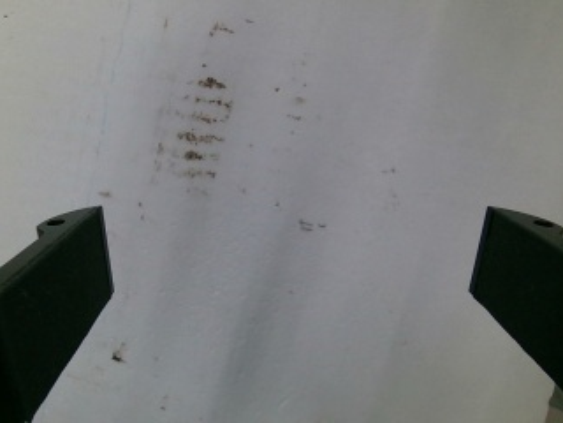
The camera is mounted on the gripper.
Give the depth of pixel column 153, row 175 relative to the camera. [inches]
The camera is 9 inches from pixel column 153, row 175.
For this image, determine the depth of pixel column 523, row 80. [inches]
About 9 inches.
Report the depth value at pixel column 331, row 235. [inches]
Estimated at 9 inches.
How long would a straight line from pixel column 55, row 390 to pixel column 523, row 80 be (inches)?
Looks like 14 inches.
In this picture, how far from the camera is pixel column 51, row 22 (inches)?
Approximately 9 inches.
